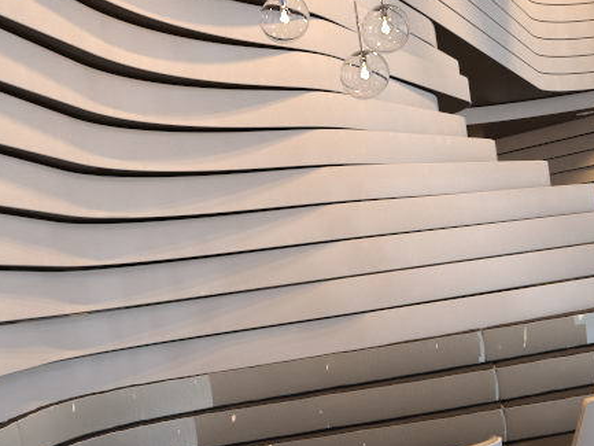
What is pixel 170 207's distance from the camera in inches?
206

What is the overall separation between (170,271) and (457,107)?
3957 mm

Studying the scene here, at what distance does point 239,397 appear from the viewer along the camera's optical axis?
563cm

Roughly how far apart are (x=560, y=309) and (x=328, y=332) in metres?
1.42

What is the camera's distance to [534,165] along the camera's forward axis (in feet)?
24.3

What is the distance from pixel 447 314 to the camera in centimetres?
615

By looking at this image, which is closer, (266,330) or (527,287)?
(266,330)

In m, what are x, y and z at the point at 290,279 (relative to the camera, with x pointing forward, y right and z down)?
(5.73, -0.03, 0.27)

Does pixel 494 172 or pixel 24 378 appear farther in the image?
pixel 494 172

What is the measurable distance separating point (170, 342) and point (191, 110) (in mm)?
1079

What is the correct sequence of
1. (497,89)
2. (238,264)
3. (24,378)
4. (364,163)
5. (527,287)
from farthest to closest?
(497,89), (527,287), (364,163), (238,264), (24,378)

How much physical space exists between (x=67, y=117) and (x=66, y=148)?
14 cm

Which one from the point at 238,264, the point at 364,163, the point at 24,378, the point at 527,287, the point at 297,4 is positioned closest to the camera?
the point at 297,4

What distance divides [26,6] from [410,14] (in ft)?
14.2

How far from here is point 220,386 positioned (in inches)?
220

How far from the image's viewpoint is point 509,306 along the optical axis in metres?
6.34

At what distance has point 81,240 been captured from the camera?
4.78 metres

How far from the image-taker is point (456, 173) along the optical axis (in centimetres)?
672

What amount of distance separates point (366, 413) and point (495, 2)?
5942 mm

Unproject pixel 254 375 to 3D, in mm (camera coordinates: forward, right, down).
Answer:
(5662, -198, 716)

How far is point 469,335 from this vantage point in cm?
609

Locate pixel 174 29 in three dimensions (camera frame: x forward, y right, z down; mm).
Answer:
(4992, -500, -783)

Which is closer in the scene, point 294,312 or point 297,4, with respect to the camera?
point 297,4
